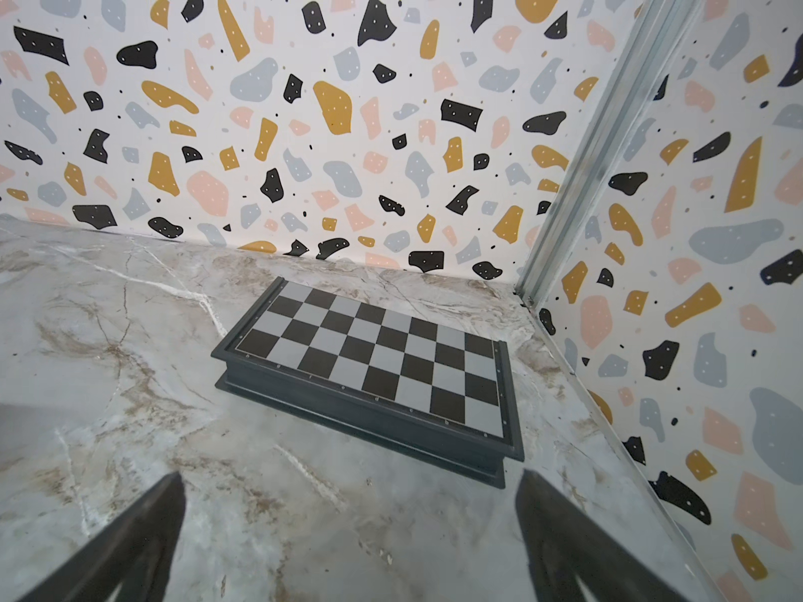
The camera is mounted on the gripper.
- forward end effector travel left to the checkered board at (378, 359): 18 cm
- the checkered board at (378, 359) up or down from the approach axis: down
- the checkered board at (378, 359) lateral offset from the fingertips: 2 cm to the right
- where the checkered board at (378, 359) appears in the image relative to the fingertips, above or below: above
